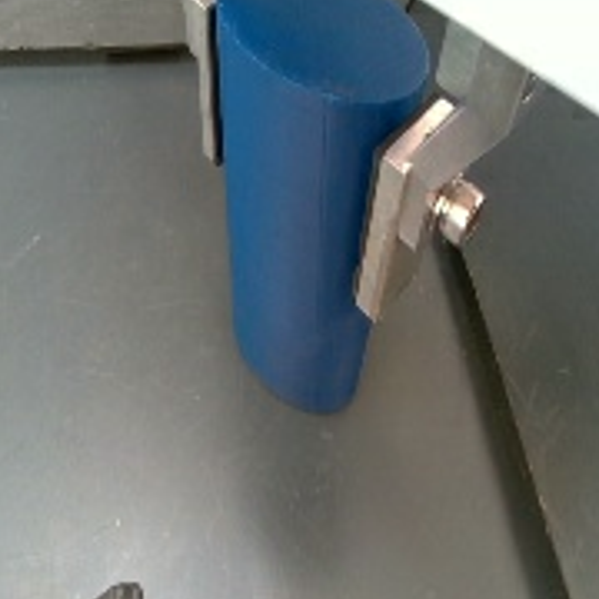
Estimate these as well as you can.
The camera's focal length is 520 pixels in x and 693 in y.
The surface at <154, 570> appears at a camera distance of 158 mm.
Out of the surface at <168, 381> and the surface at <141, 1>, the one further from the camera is the surface at <141, 1>.
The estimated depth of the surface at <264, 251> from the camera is 140 mm.
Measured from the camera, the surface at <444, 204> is 110 mm away.
